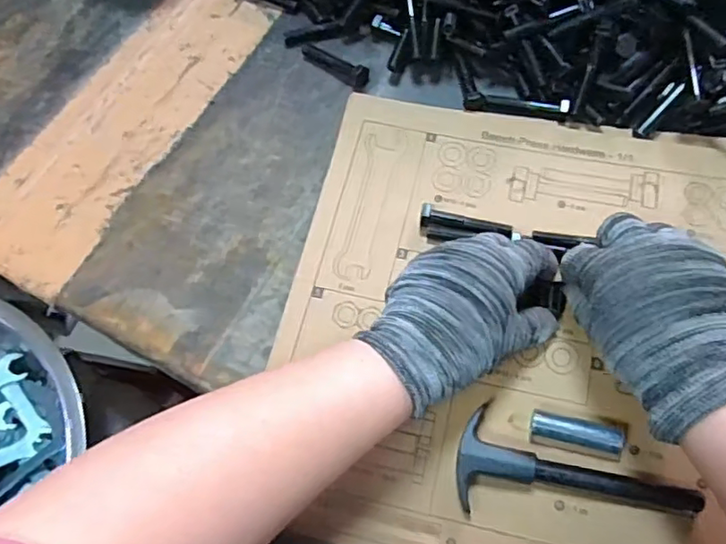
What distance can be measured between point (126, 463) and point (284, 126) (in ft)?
0.929

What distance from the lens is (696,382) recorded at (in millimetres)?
260

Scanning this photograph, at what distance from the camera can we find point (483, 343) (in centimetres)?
30.3

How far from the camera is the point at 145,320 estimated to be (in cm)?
41.2

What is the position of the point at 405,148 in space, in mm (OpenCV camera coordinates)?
(30, -88, 425)

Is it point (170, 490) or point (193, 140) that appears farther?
point (193, 140)

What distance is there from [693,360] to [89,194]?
1.347ft

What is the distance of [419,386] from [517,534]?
10.8 centimetres

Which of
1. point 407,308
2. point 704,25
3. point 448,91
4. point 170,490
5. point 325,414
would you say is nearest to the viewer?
point 170,490

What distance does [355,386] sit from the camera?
28.1cm

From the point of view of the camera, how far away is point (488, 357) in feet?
1.009

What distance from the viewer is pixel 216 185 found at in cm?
44.7

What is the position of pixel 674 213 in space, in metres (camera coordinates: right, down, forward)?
(0.205, -0.039, 0.381)

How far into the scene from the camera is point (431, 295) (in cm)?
30.9

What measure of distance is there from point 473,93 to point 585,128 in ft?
0.284

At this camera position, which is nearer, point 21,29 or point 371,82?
point 371,82

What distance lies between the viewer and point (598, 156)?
40.7cm

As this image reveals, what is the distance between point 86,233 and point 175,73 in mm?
149

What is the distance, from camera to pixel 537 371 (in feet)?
1.165

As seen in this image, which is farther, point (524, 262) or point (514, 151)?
point (514, 151)

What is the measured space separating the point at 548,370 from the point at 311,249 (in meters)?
0.169

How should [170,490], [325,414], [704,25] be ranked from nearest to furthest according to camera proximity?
[170,490] < [325,414] < [704,25]

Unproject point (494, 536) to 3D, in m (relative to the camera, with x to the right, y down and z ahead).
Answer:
(0.072, 0.144, 0.322)
